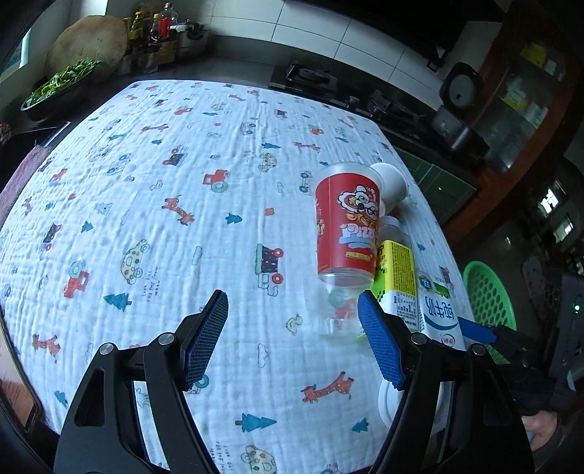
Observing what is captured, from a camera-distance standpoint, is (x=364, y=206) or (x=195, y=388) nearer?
(x=195, y=388)

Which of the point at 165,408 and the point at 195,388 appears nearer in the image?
the point at 165,408

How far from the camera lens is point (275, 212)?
27.7cm

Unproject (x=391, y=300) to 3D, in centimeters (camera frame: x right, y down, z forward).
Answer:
(8.6, 5.8, 18.2)

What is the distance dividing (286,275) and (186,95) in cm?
49.2

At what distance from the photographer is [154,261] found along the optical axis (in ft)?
0.633

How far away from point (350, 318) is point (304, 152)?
0.941ft

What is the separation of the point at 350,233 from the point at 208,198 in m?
0.171

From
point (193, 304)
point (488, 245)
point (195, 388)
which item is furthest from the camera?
point (488, 245)

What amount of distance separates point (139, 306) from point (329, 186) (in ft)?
0.746

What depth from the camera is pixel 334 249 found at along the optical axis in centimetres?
20.4

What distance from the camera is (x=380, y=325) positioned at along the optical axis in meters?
0.087

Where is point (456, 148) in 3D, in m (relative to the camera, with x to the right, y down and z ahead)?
(0.742, -0.401, 0.777)

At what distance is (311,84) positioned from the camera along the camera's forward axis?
2.432 feet

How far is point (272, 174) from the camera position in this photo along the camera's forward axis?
31.9cm

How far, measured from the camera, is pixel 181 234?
0.220 m

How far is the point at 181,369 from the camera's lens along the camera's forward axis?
62mm
